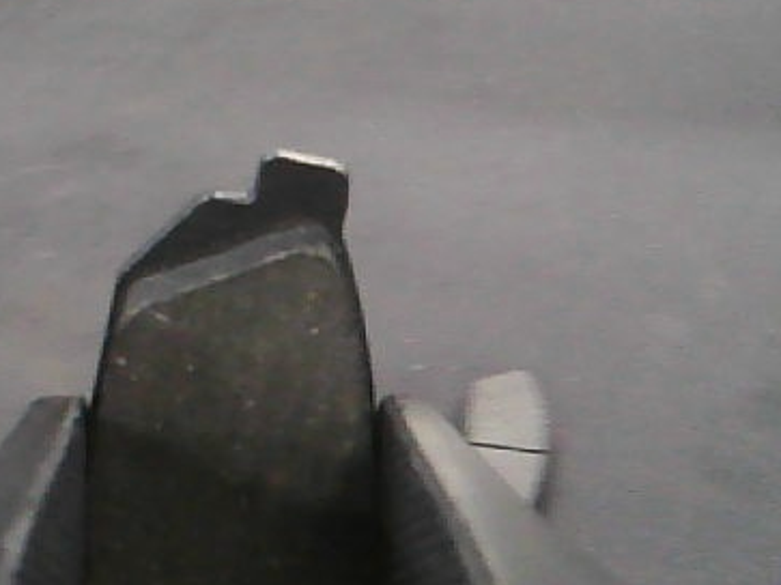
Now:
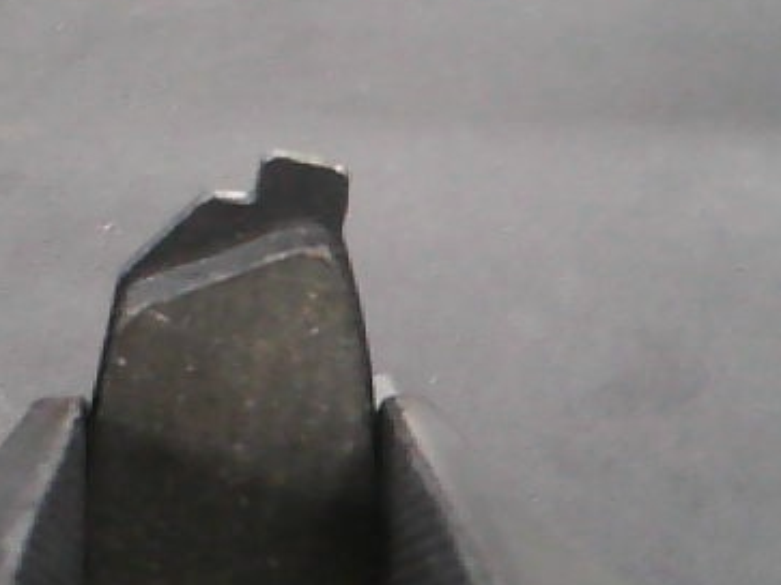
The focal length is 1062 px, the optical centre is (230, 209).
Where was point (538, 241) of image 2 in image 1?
[681, 244]
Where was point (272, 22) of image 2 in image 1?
[396, 8]
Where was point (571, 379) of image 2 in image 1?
[717, 387]
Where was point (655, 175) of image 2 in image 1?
out of view
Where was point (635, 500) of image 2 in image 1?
out of view
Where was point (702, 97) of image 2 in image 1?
out of view
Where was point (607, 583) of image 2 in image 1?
on the gripper
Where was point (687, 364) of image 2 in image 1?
out of view
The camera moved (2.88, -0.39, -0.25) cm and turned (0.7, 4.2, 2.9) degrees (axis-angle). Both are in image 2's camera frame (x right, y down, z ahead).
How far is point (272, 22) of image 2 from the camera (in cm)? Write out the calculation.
In image 1: (396, 8)
Lens distortion: small
Without the rotation = (396, 8) rotated by (-0.7, -4.2, -2.9) degrees = (307, 17)
Disparity in x = 307 − 272 = 35 px
Pixels from centre = 307 − 230 = 77 px
Depth = (focal length × move right − pixels from centre × move ahead) ÷ disparity = (1062 × 2.88 − 77 × (-0.25)) ÷ 35 = (3058.56 − (-19.25)) ÷ 35 = 3077.81 ÷ 35 = 87.9 cm
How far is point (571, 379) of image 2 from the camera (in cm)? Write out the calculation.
In image 1: (717, 387)
Lens distortion: small
Without the rotation = (717, 387) rotated by (-0.7, -4.2, -2.9) degrees = (635, 373)
Disparity in x = 635 − 571 = 64 px
Pixels from centre = 635 − 230 = 405 px
Depth = (focal length × move right − pixels from centre × move ahead) ÷ disparity = (1062 × 2.88 − 405 × (-0.25)) ÷ 64 = (3058.56 − (-101.25)) ÷ 64 = 3159.81 ÷ 64 = 49.4 cm
